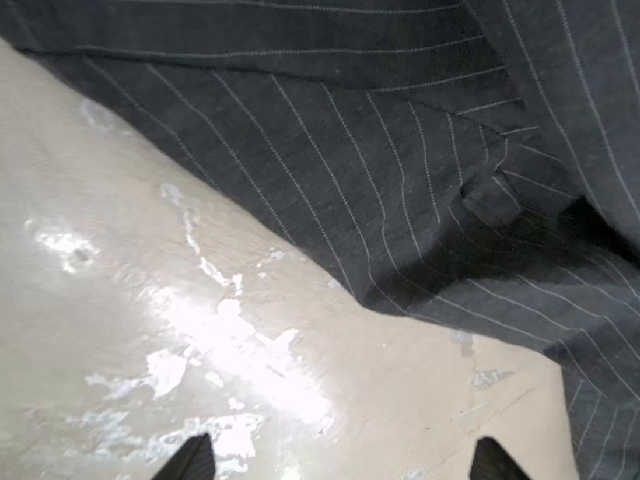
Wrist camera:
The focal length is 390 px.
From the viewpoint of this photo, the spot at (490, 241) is 16.6 cm away.
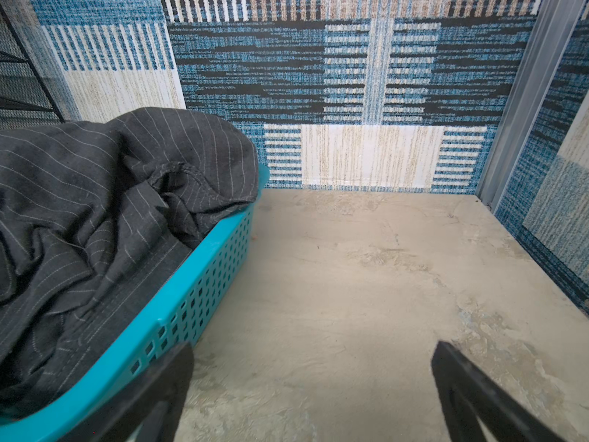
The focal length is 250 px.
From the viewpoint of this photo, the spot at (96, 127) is 22.7 cm away.
